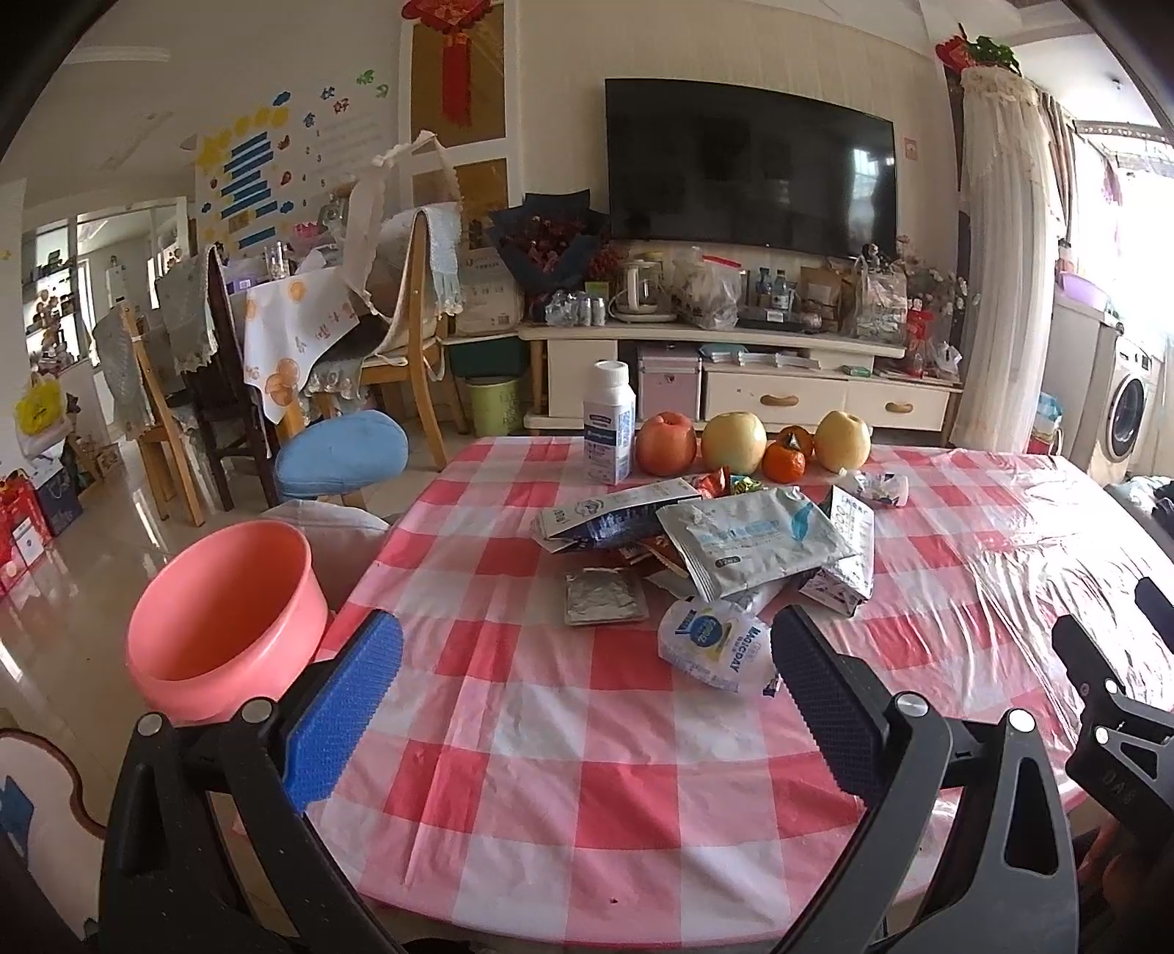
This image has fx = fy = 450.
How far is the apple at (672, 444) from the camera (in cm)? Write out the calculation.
Actual span ≈ 7.2 cm
Edges: (635, 444), (697, 444)
Apparent span = 697 - 635 = 62 px
Distance from the camera = focal length × actual span / apparent span = 450 × 7.2 / 62 = 52.3 cm
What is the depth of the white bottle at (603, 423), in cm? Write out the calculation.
Actual span ≈ 5.5 cm
Edges: (584, 423), (634, 423)
Apparent span = 634 - 584 = 50 px
Distance from the camera = focal length × actual span / apparent span = 450 × 5.5 / 50 = 49.5 cm
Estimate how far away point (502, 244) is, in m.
1.388
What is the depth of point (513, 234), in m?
1.404
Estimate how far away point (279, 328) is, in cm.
104.9
